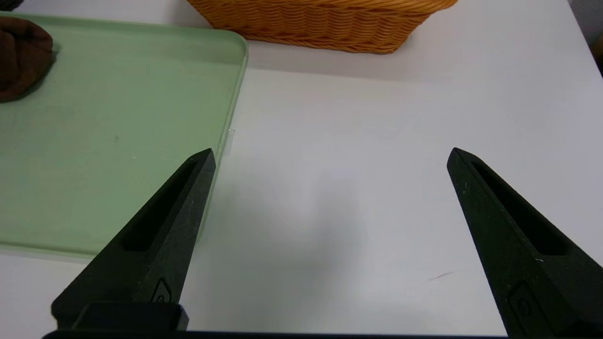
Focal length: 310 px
[INFO] camera range to the spot at pixel <97, 214> (millimeters): 262
[INFO] est. distance the spot at pixel <97, 214> to the spot at pixel <96, 289> (millimeters): 243
[INFO] true distance the spot at pixel <495, 139> to the spot at pixel <297, 180> (millimeters): 203
[INFO] distance camera to the spot at pixel <96, 289> (millimeters): 61
[INFO] the spot at pixel <395, 46> depth value (millimeters): 345
